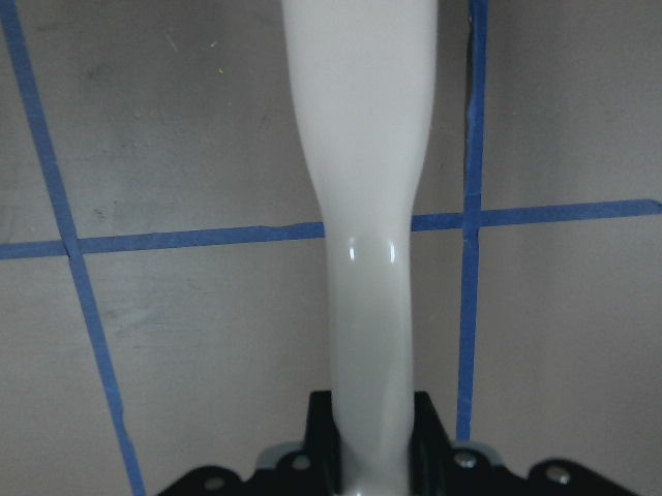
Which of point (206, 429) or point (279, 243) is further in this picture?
point (206, 429)

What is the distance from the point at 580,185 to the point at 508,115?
6.1 cm

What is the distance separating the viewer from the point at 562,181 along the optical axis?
272 millimetres

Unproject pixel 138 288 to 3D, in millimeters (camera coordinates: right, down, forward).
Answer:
(-120, 24, 298)

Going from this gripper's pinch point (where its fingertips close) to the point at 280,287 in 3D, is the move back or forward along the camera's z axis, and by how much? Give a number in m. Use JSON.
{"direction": "forward", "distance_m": 0.137}

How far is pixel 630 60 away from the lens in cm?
24.8

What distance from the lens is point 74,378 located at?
1.058ft

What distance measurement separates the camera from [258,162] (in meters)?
0.27

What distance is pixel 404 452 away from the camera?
14.1 centimetres

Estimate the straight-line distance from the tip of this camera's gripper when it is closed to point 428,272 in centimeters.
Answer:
14.7

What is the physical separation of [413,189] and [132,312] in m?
0.23

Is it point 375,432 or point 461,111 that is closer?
point 375,432

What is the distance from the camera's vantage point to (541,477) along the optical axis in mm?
105

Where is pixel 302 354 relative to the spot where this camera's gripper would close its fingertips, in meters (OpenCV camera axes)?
(-0.032, 0.011, 0.155)

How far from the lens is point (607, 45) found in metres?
0.25

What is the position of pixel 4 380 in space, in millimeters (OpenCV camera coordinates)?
(-222, 89, 323)

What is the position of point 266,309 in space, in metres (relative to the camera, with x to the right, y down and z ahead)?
(-0.042, 0.038, 0.303)

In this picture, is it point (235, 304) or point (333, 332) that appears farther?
point (235, 304)

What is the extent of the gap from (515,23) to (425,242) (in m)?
0.12

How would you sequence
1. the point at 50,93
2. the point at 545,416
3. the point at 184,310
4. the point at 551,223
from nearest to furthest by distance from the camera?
the point at 50,93 → the point at 551,223 → the point at 184,310 → the point at 545,416

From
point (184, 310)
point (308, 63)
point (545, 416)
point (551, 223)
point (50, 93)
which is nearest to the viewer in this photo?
point (308, 63)

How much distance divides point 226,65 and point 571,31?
0.584 ft

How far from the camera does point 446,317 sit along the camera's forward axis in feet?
1.00

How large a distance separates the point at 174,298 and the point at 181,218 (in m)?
0.05

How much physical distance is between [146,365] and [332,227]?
0.763 feet

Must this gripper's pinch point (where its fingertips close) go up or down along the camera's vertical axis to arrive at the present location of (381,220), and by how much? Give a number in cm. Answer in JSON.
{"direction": "up", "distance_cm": 6.6}

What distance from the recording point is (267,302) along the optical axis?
301 mm
